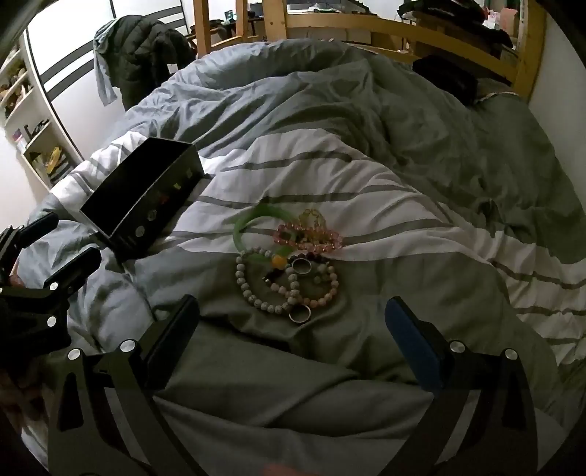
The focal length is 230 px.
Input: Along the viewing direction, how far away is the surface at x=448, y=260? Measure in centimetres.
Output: 16.1 centimetres
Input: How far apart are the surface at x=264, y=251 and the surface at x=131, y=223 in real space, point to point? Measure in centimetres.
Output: 16.9 centimetres
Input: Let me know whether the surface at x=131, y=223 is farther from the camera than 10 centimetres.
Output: yes
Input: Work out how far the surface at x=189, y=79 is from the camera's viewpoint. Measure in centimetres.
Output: 45.7 centimetres
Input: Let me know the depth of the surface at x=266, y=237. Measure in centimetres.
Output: 26.1 centimetres
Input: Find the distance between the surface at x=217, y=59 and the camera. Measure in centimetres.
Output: 43.4 centimetres
